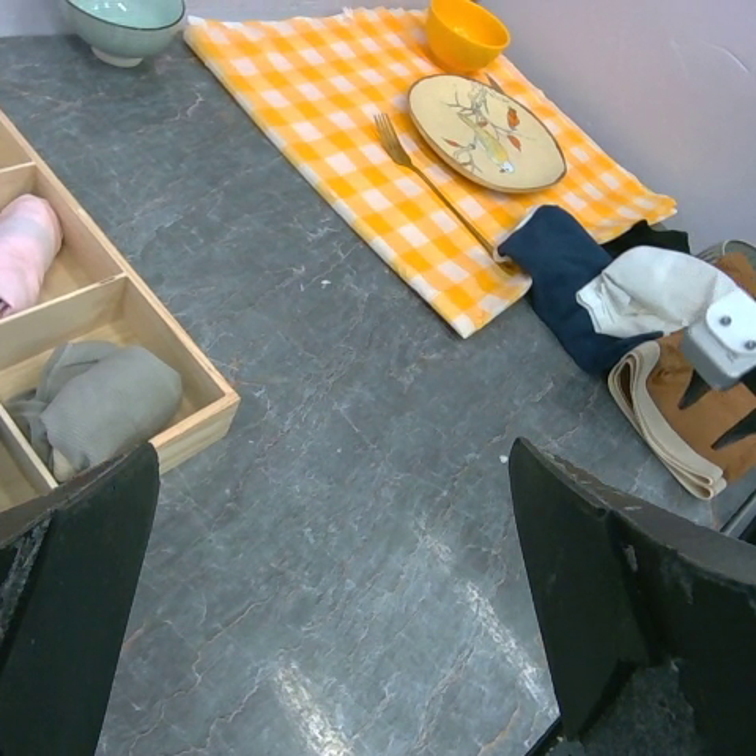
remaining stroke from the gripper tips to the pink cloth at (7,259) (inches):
8
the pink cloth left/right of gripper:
left
